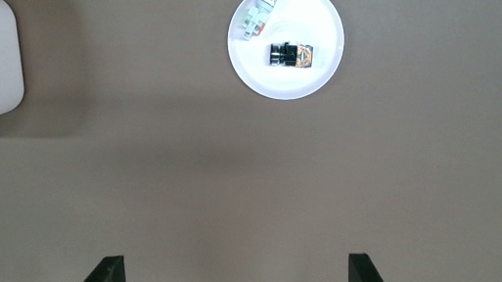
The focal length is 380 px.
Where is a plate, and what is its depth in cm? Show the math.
Position in the image: (303, 17)
Edges: (228, 40), (343, 40)
Apparent span = 343 - 228 = 115 px
Actual span: about 18.4 cm
Distance = focal length * actual span / apparent span = 380 * 18.4 / 115 = 60.8 cm
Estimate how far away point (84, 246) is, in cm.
71.3
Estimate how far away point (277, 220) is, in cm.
68.2
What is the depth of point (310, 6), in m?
0.596
